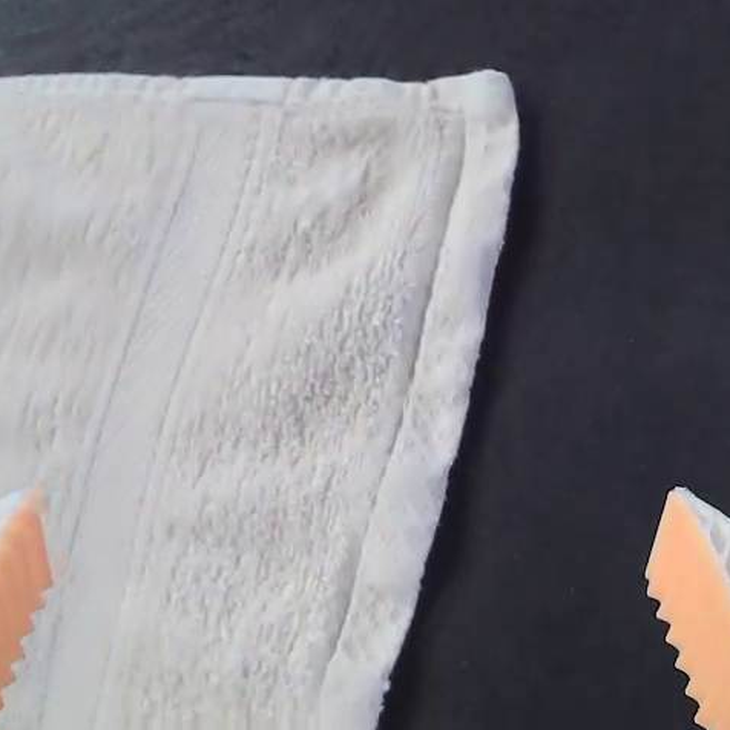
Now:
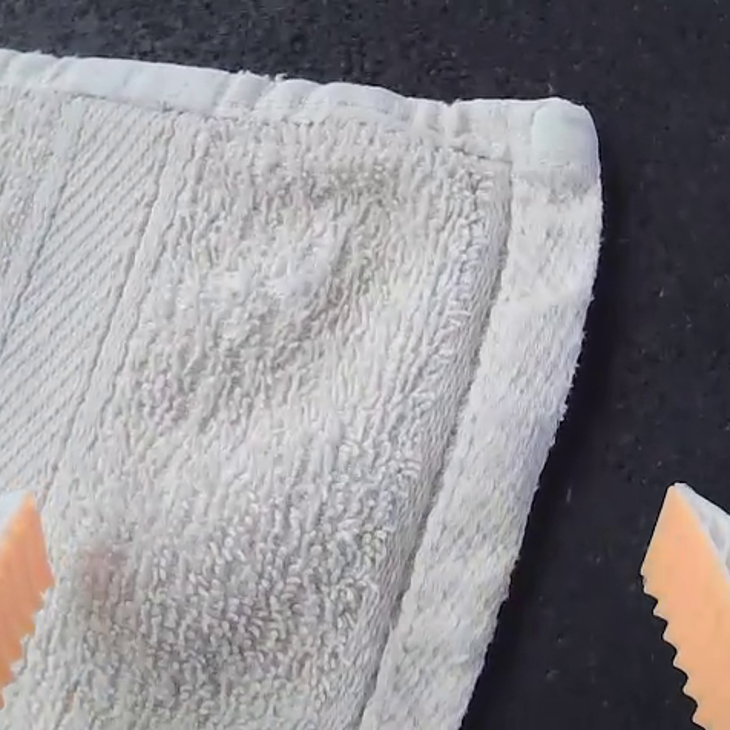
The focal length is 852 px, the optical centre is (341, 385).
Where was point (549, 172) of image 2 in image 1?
[486, 113]
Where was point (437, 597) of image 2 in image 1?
[435, 360]
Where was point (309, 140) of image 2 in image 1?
[342, 111]
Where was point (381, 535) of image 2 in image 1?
[398, 322]
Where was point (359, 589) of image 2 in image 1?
[387, 356]
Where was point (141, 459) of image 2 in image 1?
[254, 299]
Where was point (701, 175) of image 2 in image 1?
[588, 101]
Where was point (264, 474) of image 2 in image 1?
[327, 295]
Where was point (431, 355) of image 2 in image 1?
[420, 220]
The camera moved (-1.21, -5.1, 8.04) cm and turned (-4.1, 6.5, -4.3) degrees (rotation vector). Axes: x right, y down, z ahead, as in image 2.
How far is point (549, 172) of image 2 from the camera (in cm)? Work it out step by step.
In image 1: (486, 113)
Lens distortion: too large to triangulate
Depth by eye ~ 12.6 cm
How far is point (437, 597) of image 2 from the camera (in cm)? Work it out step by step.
In image 1: (435, 360)
Lens distortion: too large to triangulate
Depth by eye ~ 11.9 cm
